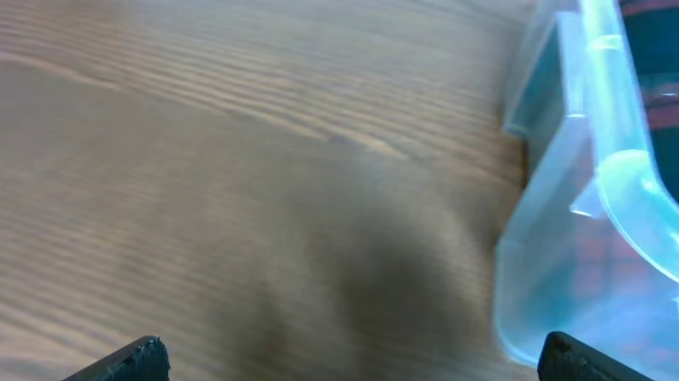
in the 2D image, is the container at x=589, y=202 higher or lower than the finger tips higher
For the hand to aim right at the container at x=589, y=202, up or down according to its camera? up
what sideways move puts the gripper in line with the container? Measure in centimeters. 7.2 right
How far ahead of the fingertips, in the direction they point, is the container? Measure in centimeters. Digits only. 3.3
